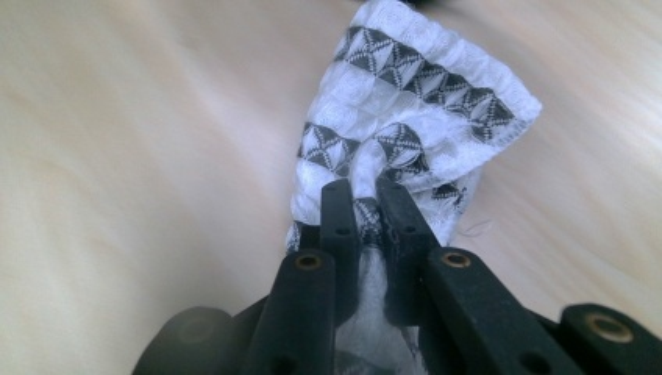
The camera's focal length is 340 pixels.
Camera distance of the point at (594, 50)?
Options: 30.7 centimetres | 16.9 centimetres | 56.0 centimetres | 102.2 centimetres
16.9 centimetres
What is the depth value of the point at (522, 261)?
Options: 13.8 centimetres | 6.9 centimetres
13.8 centimetres
Relative to the camera, is the point at (430, 50) farther off than the point at (106, 332)?
Options: No | Yes
No
